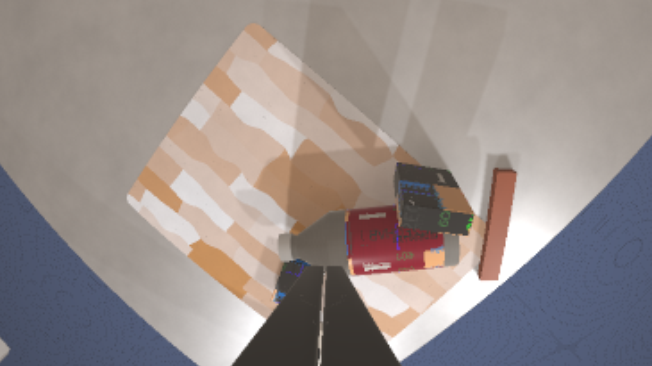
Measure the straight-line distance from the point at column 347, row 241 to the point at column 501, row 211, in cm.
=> 17cm
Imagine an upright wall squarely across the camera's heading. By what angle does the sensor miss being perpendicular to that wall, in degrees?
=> 19°
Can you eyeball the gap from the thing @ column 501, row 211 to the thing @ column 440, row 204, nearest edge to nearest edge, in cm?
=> 5cm
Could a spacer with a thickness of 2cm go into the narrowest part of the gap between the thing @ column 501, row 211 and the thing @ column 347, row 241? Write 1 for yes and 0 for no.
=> 1
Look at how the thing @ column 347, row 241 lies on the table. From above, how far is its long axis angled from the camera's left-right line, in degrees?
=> 8°
